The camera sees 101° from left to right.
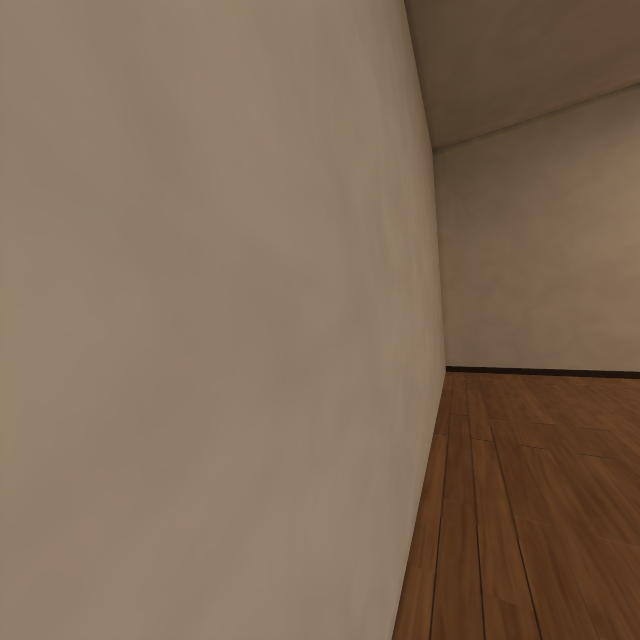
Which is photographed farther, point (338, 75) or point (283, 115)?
point (338, 75)

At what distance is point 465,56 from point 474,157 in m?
1.344

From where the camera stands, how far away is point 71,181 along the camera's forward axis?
6.96 inches

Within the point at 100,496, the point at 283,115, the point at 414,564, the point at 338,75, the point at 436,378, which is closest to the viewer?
the point at 100,496

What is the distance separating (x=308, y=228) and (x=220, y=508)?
410 mm

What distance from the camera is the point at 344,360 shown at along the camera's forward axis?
56.6 centimetres

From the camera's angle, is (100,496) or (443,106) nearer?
(100,496)

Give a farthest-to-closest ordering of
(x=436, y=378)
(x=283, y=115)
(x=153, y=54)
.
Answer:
(x=436, y=378) > (x=283, y=115) > (x=153, y=54)

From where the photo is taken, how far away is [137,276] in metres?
0.210

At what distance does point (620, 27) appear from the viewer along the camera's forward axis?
2.037 metres

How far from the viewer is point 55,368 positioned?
0.542 ft

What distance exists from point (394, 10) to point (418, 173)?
2.843 ft

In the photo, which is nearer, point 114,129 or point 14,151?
point 14,151

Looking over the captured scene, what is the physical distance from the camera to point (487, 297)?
332.7cm

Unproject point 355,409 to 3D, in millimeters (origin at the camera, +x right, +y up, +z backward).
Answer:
(83, -209, -607)

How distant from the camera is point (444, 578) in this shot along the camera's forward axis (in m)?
0.916

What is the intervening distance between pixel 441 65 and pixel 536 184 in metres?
1.775

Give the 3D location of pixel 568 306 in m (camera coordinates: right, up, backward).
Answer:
(2.829, 0.154, -2.966)

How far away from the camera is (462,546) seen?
1.030 metres

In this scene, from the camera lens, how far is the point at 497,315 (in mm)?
3289

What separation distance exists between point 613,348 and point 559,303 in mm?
673

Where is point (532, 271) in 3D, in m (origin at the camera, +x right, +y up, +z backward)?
(2.526, 0.577, -3.097)

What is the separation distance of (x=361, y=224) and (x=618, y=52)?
355.6cm
